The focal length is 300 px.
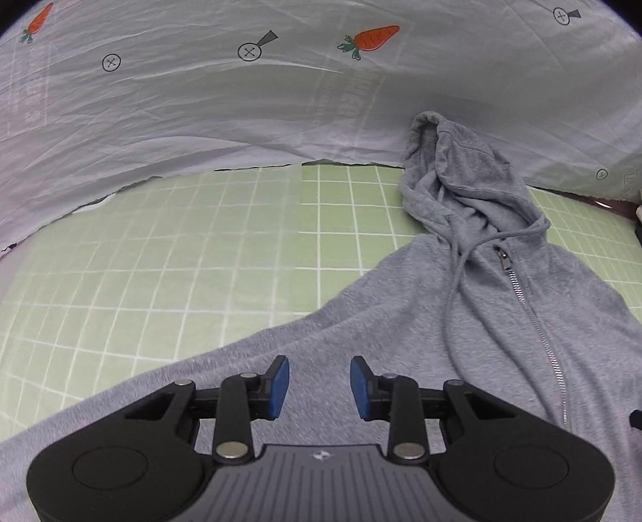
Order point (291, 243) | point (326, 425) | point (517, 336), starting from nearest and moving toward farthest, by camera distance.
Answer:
point (326, 425) → point (517, 336) → point (291, 243)

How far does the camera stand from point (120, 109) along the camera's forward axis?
0.904ft

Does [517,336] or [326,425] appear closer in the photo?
[326,425]

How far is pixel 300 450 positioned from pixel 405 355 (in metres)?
0.166

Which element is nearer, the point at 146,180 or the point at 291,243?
the point at 291,243

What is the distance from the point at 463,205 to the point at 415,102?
0.492 feet

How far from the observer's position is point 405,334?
221 millimetres

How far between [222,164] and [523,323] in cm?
40.2

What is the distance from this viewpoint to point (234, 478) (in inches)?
1.98

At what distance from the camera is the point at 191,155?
35.3cm

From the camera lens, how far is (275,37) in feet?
0.796

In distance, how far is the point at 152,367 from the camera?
20.8cm

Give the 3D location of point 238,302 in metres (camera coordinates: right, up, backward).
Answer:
(-0.068, -0.009, -0.245)

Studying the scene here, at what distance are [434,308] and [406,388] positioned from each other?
0.158 meters

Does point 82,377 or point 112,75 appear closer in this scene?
point 82,377

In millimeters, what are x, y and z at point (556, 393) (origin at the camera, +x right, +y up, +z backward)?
(200, -85, -183)

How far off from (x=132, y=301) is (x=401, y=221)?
0.286 m

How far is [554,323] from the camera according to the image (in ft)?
0.730

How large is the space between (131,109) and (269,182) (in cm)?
22.7

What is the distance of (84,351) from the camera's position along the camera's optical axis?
0.685 feet

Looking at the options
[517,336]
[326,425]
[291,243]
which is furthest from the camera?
[291,243]

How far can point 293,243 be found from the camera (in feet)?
0.937

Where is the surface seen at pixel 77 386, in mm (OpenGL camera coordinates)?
(-215, -83, -190)
